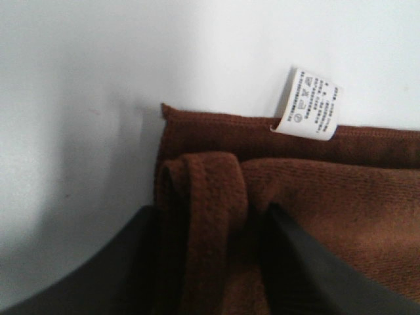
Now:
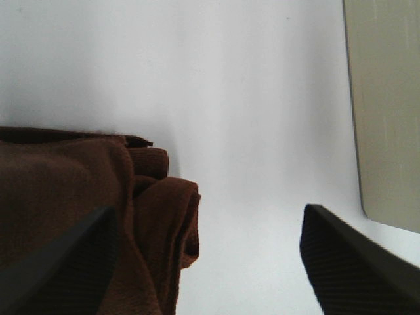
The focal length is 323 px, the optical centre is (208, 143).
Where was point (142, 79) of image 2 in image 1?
out of view
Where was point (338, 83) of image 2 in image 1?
out of view
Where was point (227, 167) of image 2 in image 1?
out of view
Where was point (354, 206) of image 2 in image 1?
out of view
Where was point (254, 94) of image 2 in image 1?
out of view
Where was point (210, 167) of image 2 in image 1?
out of view
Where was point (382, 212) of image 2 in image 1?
out of view
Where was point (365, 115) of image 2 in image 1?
out of view
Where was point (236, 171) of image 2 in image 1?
out of view
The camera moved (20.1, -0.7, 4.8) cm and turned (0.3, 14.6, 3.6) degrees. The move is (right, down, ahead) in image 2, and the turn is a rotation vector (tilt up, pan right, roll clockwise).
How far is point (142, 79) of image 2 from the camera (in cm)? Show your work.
Same point in image 1: out of view, so can't triangulate
Estimated depth: about 22.4 cm
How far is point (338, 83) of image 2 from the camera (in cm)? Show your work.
Same point in image 1: out of view, so can't triangulate
Estimated depth: about 36.9 cm
